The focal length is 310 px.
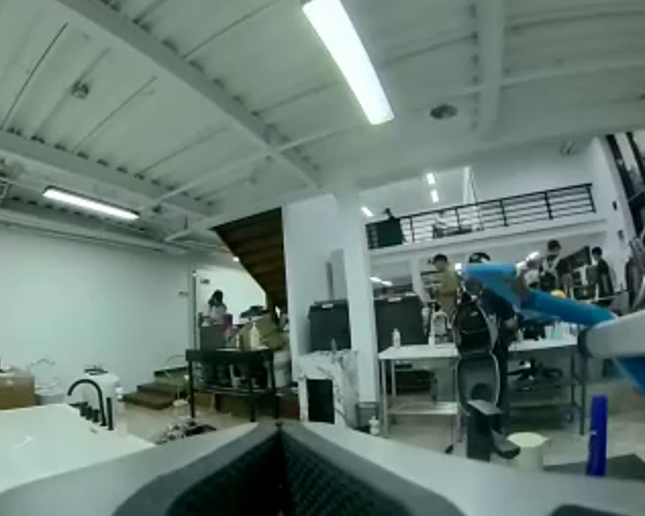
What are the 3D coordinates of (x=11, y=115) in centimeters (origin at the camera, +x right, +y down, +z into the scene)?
(-248.3, -124.8, 165.3)

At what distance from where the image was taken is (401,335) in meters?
3.266

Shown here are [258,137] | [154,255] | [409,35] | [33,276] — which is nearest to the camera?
[409,35]

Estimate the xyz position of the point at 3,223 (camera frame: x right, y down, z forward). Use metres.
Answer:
(-3.946, -0.515, 2.649)

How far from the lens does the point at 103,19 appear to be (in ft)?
3.878

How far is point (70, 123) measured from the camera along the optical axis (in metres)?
2.016

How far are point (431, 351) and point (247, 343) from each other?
6.813 feet

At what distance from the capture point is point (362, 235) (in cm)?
338.8

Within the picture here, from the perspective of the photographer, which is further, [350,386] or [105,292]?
[105,292]

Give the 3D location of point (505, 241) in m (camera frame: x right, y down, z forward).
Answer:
(4.624, -0.448, 7.406)

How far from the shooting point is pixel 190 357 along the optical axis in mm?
3412

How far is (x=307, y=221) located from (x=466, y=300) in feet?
9.044

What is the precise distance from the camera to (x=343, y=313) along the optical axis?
3515 millimetres

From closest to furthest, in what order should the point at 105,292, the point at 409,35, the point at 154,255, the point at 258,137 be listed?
the point at 409,35, the point at 258,137, the point at 105,292, the point at 154,255

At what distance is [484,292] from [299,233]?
2.571m

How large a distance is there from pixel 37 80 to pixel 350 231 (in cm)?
314.4

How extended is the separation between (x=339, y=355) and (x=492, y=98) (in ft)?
8.647

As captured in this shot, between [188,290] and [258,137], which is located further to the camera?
[188,290]

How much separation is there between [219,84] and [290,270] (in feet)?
7.632

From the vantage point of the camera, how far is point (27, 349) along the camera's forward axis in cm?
273.2

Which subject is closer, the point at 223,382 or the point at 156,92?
the point at 156,92

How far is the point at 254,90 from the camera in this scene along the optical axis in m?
2.226

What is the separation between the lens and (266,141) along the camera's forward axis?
2.646 meters
